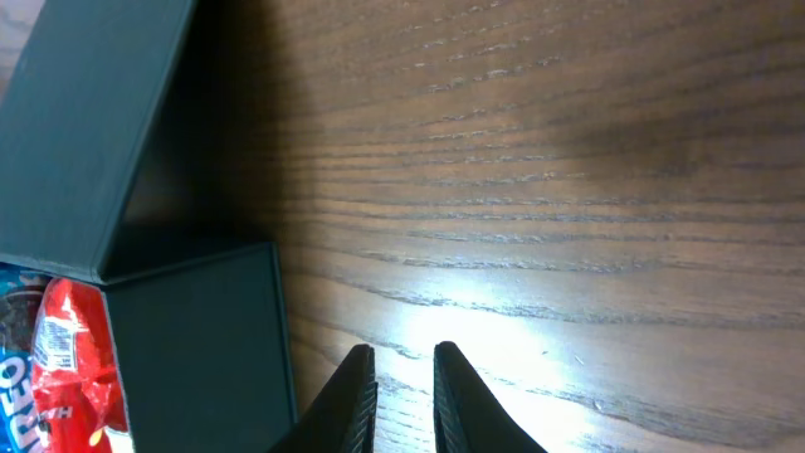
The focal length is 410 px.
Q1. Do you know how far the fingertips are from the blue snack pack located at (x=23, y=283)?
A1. 10.1 in

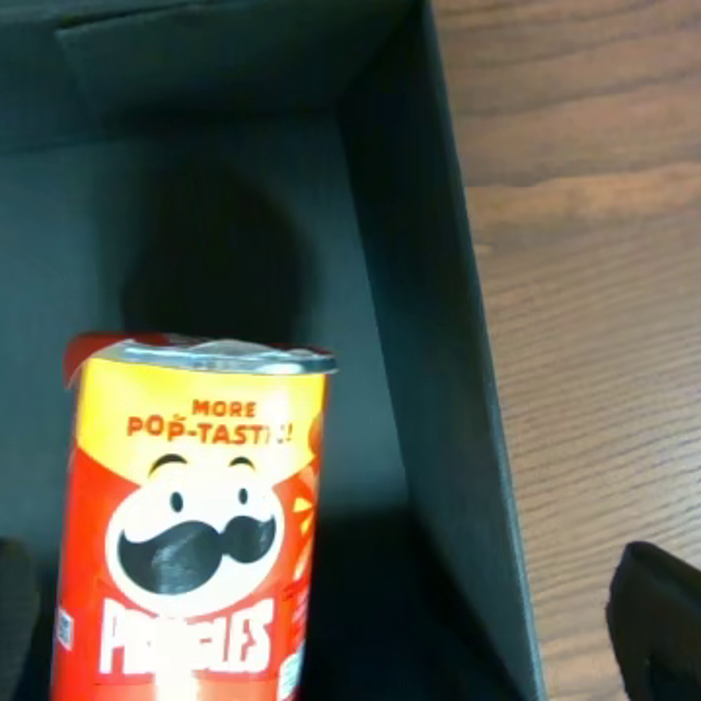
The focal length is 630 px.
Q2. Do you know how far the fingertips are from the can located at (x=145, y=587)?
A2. 1.7 in

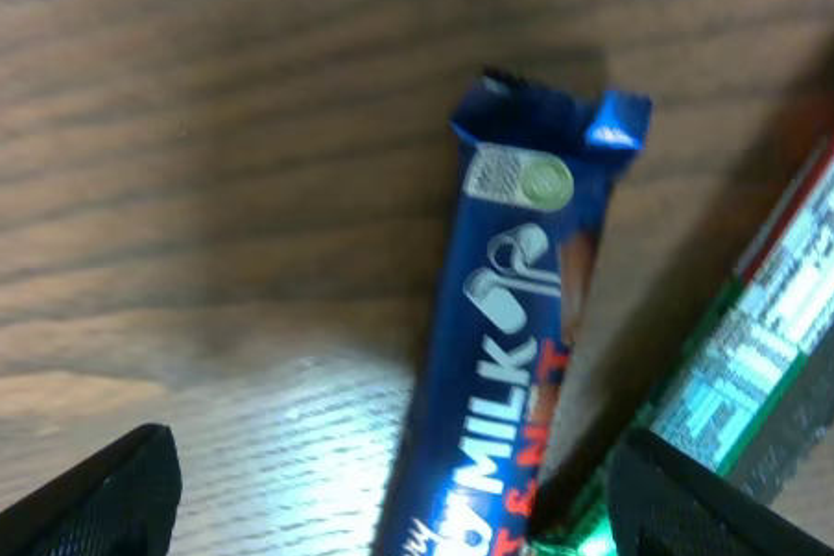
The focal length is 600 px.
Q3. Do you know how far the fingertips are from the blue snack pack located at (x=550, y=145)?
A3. 2.6 in

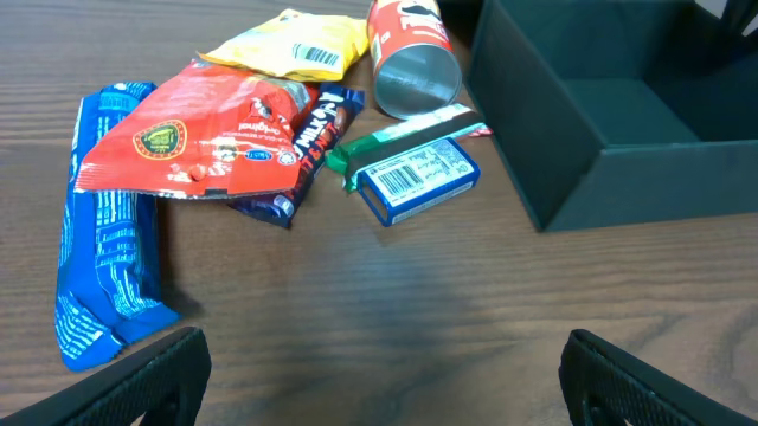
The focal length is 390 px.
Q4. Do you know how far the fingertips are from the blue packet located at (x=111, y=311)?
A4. 5.9 in

